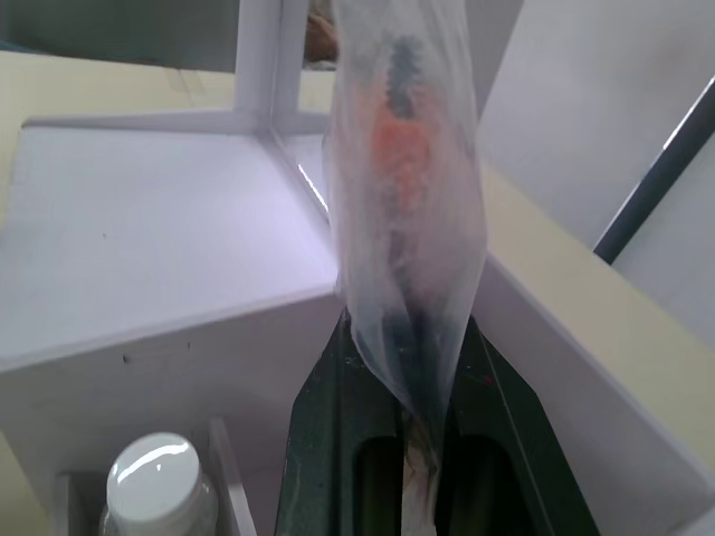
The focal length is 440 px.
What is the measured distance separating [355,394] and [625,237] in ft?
2.721

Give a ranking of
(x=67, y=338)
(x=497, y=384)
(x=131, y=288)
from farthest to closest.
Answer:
1. (x=131, y=288)
2. (x=67, y=338)
3. (x=497, y=384)

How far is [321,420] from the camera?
2.36 inches

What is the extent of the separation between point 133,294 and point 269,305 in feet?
0.151

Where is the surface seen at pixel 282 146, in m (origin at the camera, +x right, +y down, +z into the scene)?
(-0.044, -0.068, 0.254)

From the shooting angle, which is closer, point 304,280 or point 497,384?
point 497,384

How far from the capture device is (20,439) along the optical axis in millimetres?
136

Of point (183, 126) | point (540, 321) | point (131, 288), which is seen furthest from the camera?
point (183, 126)

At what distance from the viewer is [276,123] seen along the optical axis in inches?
10.70

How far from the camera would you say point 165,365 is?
144mm

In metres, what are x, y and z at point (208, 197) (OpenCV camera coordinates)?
(-0.069, -0.031, 0.203)

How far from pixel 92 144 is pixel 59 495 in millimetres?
158

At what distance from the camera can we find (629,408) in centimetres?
14.6

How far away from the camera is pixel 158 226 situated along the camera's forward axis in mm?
180

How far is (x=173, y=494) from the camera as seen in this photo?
0.361 feet

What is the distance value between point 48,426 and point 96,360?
3.1cm

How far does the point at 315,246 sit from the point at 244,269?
0.114 feet

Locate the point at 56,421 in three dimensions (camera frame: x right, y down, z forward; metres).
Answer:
(-0.096, 0.050, 0.137)

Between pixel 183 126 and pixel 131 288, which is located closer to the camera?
pixel 131 288

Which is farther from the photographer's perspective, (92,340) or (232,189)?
(232,189)

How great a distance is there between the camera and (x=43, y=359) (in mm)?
122

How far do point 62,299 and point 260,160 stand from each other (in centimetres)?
12.9

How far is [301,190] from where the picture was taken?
8.81 inches
